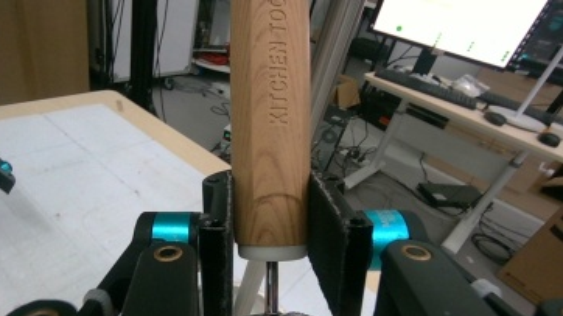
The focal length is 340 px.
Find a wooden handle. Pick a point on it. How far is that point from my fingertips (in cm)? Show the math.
Where the fingertips would meet: at (261, 206), depth: about 11.2 cm
Wooden handle: at (269, 52), depth: about 9.1 cm
Ahead = object depth - fingertip depth = 9.1 - 11.2 = -2.1 cm
Right of the fingertips: about 0.1 cm
Down from the fingertips: about -4.3 cm
Distance = sqrt(ahead^2 + right^2 + down^2) = sqrt((-2.1)^2 + 0.1^2 + (-4.3)^2) = 4.8 cm
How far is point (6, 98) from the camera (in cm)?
169.5
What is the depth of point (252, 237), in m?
0.092
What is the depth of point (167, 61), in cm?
253.1
